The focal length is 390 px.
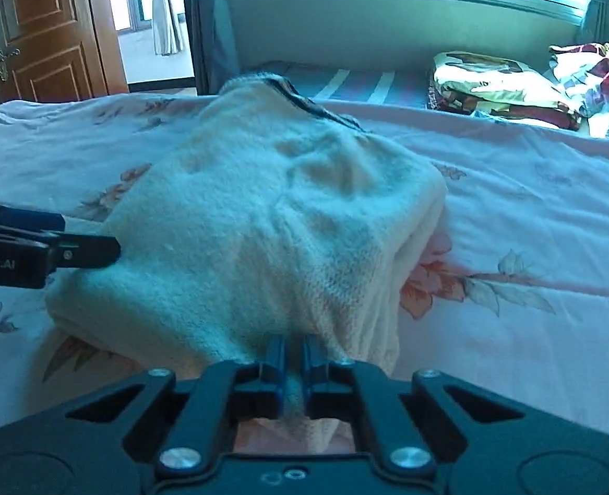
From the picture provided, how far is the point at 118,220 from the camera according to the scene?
0.186 meters

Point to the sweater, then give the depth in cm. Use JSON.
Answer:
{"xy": [276, 225], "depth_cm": 17.0}

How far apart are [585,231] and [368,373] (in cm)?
25.7

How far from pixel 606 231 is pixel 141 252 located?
326mm

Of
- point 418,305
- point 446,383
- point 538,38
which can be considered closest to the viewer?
point 446,383

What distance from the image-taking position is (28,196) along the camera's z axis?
34.6cm

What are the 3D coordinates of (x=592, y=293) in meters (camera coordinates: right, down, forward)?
(0.184, 0.028, 0.198)

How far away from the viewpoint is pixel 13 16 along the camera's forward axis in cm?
137.5

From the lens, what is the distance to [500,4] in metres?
1.336

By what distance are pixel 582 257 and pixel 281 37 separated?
1.835 m

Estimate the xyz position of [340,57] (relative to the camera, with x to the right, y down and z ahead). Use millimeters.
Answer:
(173, -899, 1691)

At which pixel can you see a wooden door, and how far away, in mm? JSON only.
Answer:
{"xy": [30, 0], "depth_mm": 1423}

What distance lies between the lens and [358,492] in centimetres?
5.2

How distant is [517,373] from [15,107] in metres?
0.937

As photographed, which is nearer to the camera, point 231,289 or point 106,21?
point 231,289

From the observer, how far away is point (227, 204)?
0.187m

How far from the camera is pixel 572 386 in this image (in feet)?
0.505

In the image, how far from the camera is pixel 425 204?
20.1 cm

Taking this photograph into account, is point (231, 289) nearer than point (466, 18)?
Yes
